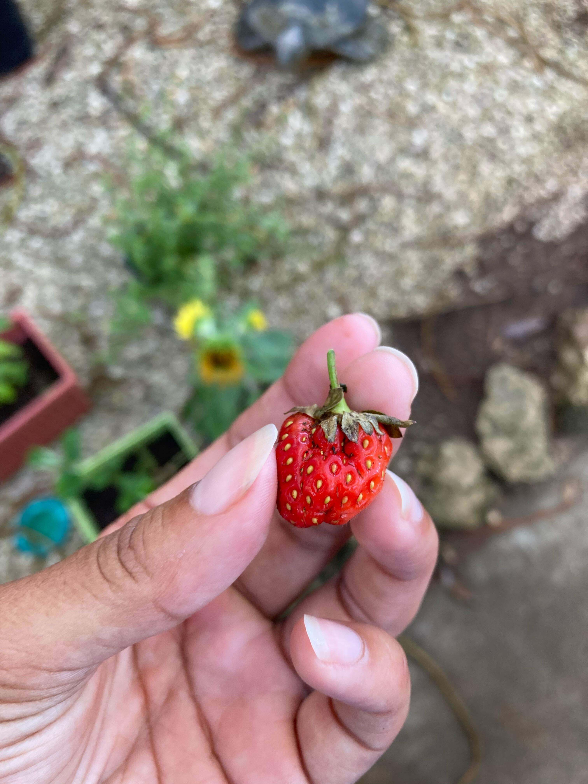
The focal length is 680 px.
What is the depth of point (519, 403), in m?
0.97
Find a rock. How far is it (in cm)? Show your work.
Pixel: (515, 425)
Opposite edges: (504, 364), (524, 481)
Apparent size = √((524 − 504)² + (481 − 364)²) = 119 px
True size ≈ 17.0 cm
Depth = focal length × true size / apparent size = 680 × 17.0 / 119 = 97.1 cm
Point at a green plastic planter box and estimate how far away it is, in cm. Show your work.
Pixel: (124, 448)
Opposite edges: (72, 513), (177, 421)
Apparent size = √((177 − 72)² + (513 − 421)²) = 140 px
True size ≈ 16.8 cm
Depth = focal length × true size / apparent size = 680 × 16.8 / 140 = 81.6 cm
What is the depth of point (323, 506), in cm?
49.5
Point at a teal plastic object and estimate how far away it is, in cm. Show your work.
Pixel: (42, 526)
Opposite edges: (22, 552), (62, 502)
Apparent size = √((62 − 22)² + (552 − 502)²) = 64 px
True size ≈ 8.0 cm
Depth = focal length × true size / apparent size = 680 × 8.0 / 64 = 85.0 cm
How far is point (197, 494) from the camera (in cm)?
46.5
